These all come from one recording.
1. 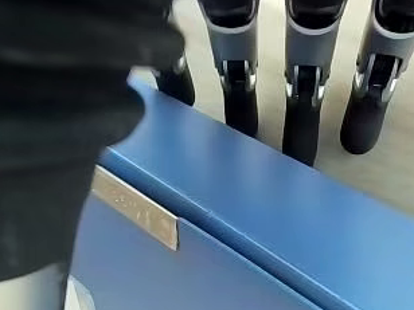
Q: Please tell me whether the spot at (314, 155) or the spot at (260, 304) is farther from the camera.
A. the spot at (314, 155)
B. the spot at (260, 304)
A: A.
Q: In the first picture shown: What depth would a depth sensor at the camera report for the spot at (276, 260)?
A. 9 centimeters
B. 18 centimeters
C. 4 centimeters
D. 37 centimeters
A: A.
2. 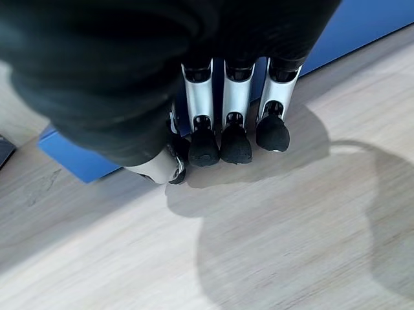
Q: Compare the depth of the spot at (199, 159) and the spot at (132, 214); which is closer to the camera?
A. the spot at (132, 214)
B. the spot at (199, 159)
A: B.
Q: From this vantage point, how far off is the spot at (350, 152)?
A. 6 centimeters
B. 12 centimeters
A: B.
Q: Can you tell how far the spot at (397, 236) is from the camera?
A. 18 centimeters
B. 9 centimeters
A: B.
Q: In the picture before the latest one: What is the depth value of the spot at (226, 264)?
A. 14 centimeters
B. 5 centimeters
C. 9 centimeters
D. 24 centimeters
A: C.
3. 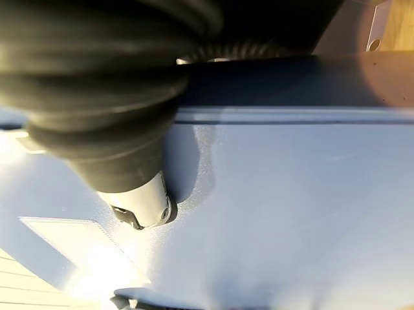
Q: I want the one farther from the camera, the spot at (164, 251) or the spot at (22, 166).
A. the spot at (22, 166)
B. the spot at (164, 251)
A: B.
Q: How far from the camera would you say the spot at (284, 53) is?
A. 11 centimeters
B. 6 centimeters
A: A.
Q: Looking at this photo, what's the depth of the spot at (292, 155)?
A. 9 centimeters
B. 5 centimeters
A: A.
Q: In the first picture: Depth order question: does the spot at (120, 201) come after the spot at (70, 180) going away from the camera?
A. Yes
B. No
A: A.
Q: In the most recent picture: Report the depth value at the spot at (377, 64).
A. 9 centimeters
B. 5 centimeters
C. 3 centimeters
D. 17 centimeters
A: A.
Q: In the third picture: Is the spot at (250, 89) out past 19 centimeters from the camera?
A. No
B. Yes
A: A.
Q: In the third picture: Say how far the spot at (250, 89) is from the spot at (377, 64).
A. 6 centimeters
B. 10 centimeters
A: A.
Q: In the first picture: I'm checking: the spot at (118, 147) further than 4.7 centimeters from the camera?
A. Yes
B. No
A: A.
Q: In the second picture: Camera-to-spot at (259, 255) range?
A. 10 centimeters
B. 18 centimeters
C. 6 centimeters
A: A.
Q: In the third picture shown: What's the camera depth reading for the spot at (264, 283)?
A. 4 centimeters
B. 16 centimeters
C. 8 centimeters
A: B.
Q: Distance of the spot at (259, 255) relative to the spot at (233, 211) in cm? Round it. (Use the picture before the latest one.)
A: 3 centimeters
